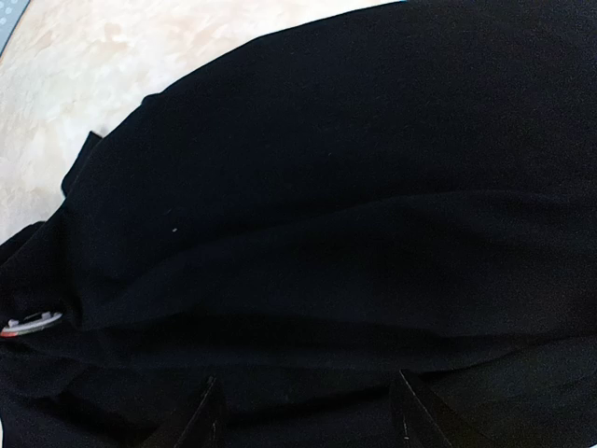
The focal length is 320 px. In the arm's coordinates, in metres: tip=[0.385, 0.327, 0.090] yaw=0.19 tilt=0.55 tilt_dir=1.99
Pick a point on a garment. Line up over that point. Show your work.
Garment: at (353, 203)
Where the gripper would land: (320, 341)
Offset right in the image: about 0.017 m
Offset up in the image: about 0.069 m
Image right, in the arm's axes = (cos(yaw), sin(yaw)) = (cos(0.19), sin(0.19)) = (0.982, 0.189)
Image up, in the arm's axes = (-sin(yaw), cos(yaw)) = (-0.189, 0.982)
Move = offset right * image right + offset up * image up = 0.017 * (0.982, 0.189) + 0.069 * (-0.189, 0.982) = (0.004, 0.071) m
Goal = tip + move = (0.385, 0.327) + (0.004, 0.071) = (0.389, 0.398) m
Distance to move = sqrt(0.004^2 + 0.071^2) = 0.071 m
Lined up before moving (within 0.02 m)? 0.071 >= 0.02, so no
